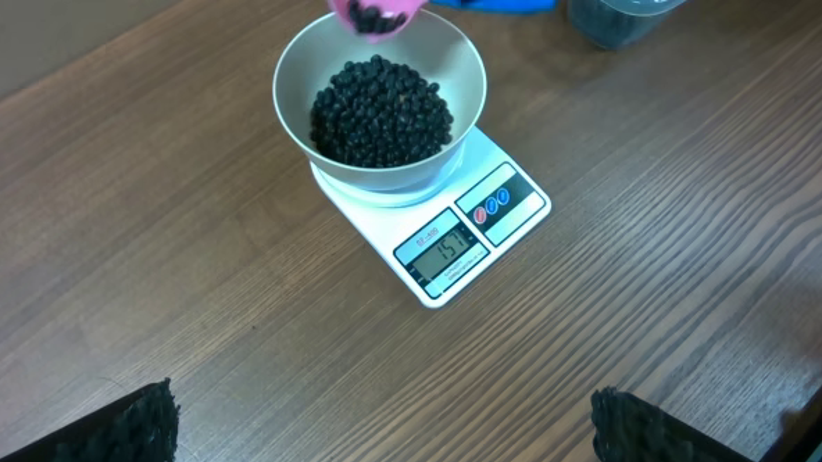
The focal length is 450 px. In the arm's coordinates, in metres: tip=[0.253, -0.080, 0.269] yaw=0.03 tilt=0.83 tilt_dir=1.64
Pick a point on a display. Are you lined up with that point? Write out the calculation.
Display: pixel (451, 247)
Going straight down, the gripper lands at: (409, 420)
Offset right in the image ≈ 0.037 m
Offset up in the image ≈ 0.141 m
Image right, in the arm's axes = (cos(yaw), sin(yaw)) = (cos(0.03), sin(0.03)) = (1.000, 0.030)
Image up, in the arm's axes = (-sin(yaw), cos(yaw)) = (-0.030, 1.000)
Move = offset right × image right + offset up × image up = 0.037 × (1.000, 0.030) + 0.141 × (-0.030, 1.000) = (0.033, 0.142) m
New position = tip + move = (0.253, -0.080) + (0.033, 0.142) = (0.286, 0.062) m
Distance to move = √(0.033² + 0.142²) = 0.146 m
Lined up (within 0.02 m)? 0.146 ≥ 0.02, so no
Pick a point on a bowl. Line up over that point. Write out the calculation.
Bowl: pixel (432, 47)
Going straight down, the gripper lands at: (409, 420)
Offset right in the image ≈ 0.021 m
Offset up in the image ≈ 0.308 m
Image right, in the arm's axes = (cos(yaw), sin(yaw)) = (cos(0.03), sin(0.03)) = (1.000, 0.030)
Image up, in the arm's axes = (-sin(yaw), cos(yaw)) = (-0.030, 1.000)
Move = offset right × image right + offset up × image up = 0.021 × (1.000, 0.030) + 0.308 × (-0.030, 1.000) = (0.012, 0.309) m
New position = tip + move = (0.253, -0.080) + (0.012, 0.309) = (0.265, 0.229) m
Distance to move = √(0.012² + 0.309²) = 0.309 m
Lined up before the move (within 0.02 m)? 0.309 ≥ 0.02, so no
